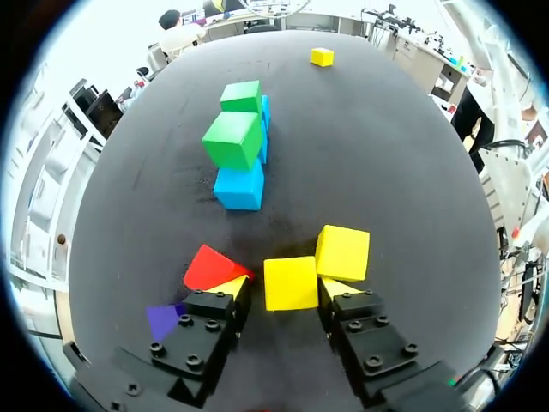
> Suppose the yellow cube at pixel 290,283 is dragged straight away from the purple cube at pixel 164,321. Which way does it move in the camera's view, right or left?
right
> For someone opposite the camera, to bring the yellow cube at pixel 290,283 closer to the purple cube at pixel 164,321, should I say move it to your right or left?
right
